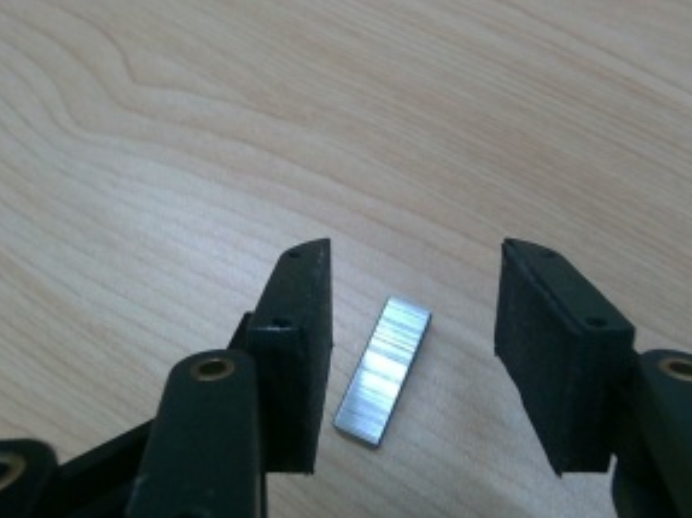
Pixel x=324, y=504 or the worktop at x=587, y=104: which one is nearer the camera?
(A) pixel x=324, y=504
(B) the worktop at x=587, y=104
A
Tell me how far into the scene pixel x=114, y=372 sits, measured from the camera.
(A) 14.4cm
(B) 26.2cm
A
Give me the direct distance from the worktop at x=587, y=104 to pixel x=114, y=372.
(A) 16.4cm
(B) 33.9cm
A
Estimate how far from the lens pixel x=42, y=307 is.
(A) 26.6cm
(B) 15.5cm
B
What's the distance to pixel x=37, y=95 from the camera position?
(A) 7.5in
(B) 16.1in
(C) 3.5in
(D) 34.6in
A
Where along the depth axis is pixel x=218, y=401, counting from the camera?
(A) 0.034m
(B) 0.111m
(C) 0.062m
C
